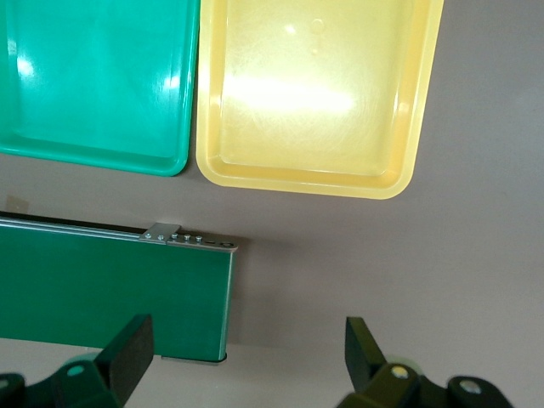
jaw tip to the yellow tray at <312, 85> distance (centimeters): 32.1
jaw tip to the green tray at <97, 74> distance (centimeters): 38.6
